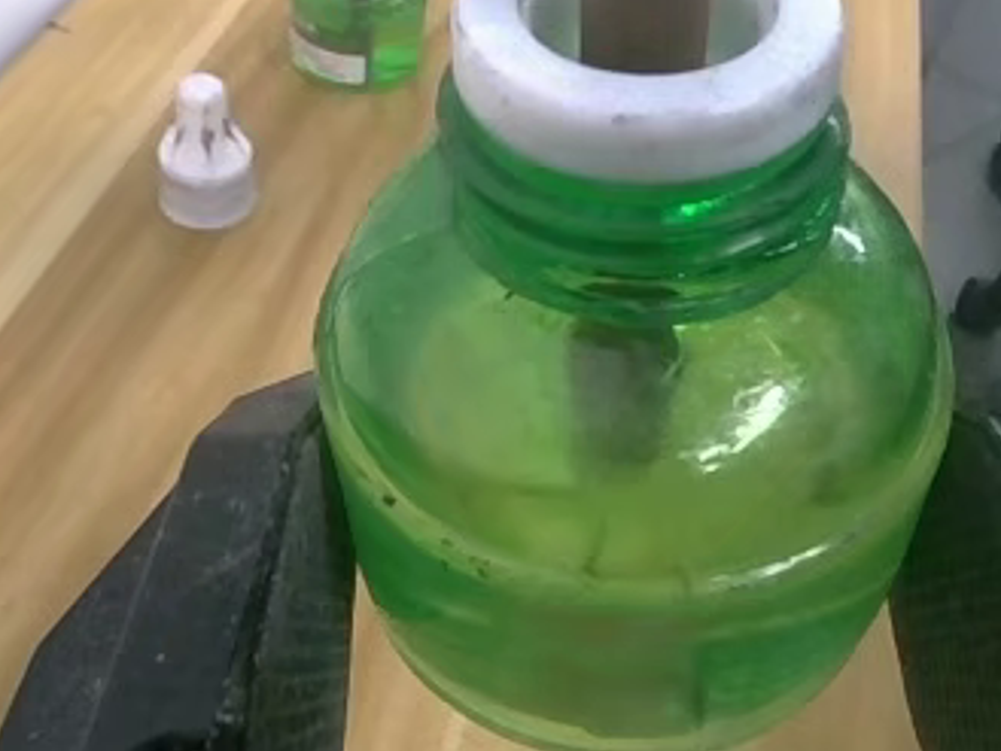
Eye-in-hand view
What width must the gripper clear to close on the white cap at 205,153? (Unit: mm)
25
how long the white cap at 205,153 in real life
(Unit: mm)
43
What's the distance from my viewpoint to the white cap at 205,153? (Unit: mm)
326
